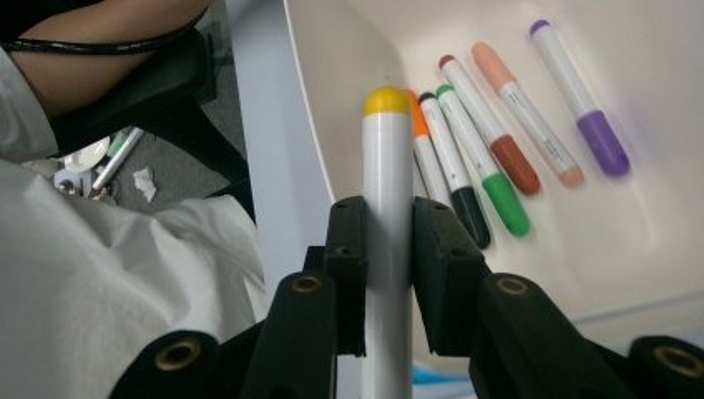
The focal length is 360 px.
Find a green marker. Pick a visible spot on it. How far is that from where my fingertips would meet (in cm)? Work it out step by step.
Where the fingertips would meet: at (380, 220), depth ~ 11.2 cm
Green marker: at (495, 182), depth ~ 25.8 cm
Ahead = object depth - fingertip depth = 25.8 - 11.2 = 14.6 cm
Right of the fingertips ~ 9.4 cm
Down from the fingertips ~ -1.9 cm
Distance = sqrt(ahead**2 + right**2 + down**2) = sqrt(14.6**2 + 9.4**2 + (-1.9)**2) = 17.5 cm
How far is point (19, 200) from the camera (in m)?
0.356
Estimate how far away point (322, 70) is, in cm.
21.2
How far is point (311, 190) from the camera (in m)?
0.336
